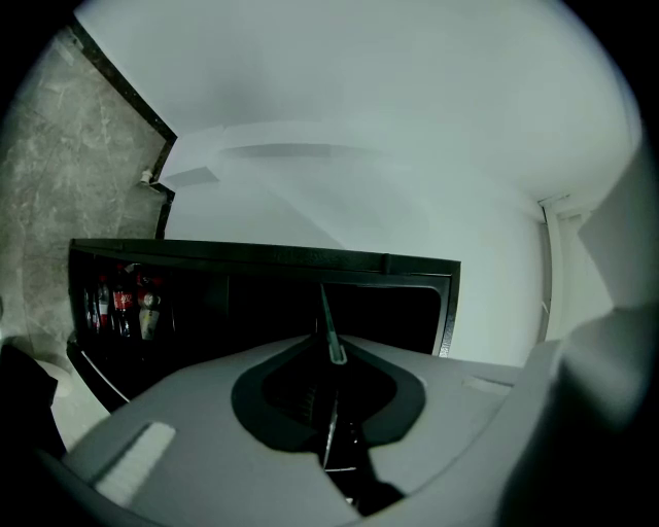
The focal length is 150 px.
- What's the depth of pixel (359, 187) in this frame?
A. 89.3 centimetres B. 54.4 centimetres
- B
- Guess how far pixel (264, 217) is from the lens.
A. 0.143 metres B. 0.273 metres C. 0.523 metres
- C
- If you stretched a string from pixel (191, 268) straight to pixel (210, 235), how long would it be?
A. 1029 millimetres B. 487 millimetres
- B
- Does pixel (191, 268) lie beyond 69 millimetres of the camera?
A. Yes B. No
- A
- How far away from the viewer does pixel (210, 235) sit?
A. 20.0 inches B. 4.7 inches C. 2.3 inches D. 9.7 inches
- A
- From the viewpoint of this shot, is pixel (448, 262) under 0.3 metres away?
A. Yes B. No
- A
